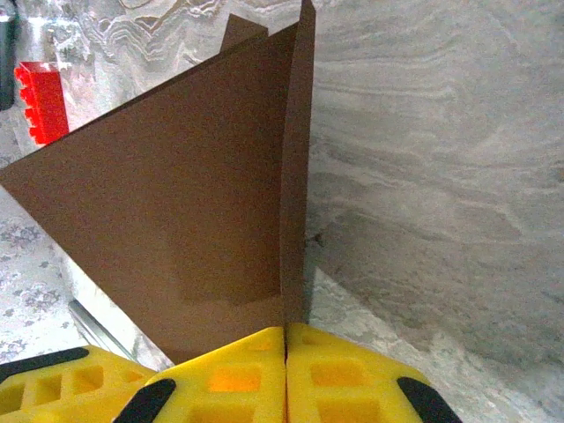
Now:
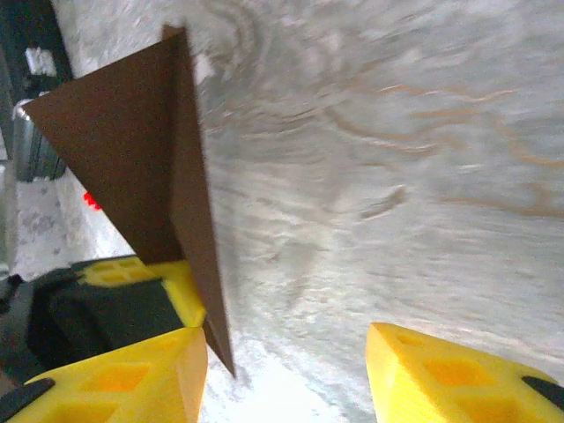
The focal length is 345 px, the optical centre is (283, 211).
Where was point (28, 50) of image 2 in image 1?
out of view
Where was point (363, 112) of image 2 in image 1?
out of view
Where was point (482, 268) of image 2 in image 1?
out of view
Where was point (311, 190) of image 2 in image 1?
[414, 116]
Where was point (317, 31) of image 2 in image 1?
out of view
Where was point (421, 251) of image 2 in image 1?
out of view
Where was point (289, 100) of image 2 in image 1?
out of view
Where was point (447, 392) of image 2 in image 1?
on the gripper
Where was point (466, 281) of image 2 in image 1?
out of view
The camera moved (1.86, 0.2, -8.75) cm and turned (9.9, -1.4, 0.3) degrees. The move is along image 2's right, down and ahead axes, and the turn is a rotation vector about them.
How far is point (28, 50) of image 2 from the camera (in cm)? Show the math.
Same point in image 1: out of view, so can't triangulate
Depth ≈ 39.3 cm
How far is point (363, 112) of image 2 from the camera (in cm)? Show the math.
Same point in image 1: out of view, so can't triangulate
Depth ≈ 14.1 cm
